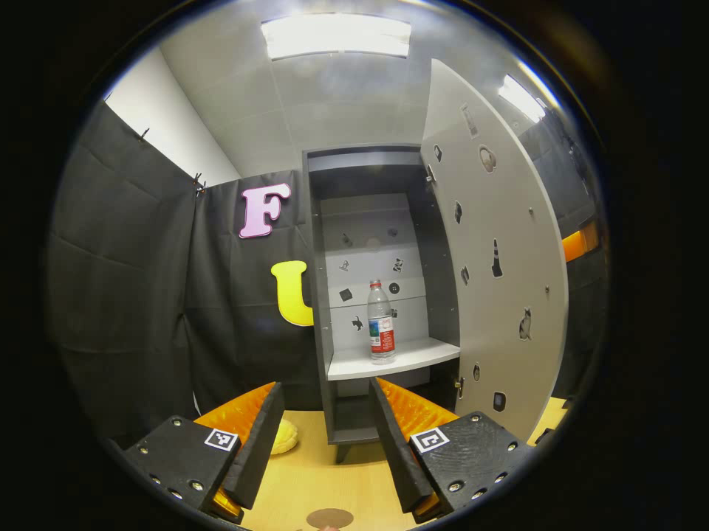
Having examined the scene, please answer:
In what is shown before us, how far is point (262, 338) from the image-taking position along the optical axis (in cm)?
92.8

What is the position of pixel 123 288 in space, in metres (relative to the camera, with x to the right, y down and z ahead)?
(-0.961, 0.112, 0.623)

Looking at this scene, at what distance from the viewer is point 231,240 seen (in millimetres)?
1077

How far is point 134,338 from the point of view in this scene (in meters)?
0.61

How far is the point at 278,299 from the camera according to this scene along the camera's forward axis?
0.97 metres

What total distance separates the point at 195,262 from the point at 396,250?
100.7 cm

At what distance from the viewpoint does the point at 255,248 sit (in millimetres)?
1064

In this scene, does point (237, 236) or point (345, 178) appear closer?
point (345, 178)

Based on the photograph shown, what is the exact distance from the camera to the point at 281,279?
39.30 inches

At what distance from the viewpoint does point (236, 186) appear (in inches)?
47.28

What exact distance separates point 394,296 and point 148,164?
4.819 ft

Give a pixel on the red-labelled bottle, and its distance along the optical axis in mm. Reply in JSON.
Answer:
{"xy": [381, 323], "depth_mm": 585}

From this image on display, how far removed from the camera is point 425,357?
1.806 feet

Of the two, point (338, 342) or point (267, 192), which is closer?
point (338, 342)

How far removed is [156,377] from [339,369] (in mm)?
889

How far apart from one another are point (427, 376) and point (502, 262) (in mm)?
630

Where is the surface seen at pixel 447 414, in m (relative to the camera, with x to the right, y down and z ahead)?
(0.055, 0.092, 0.097)
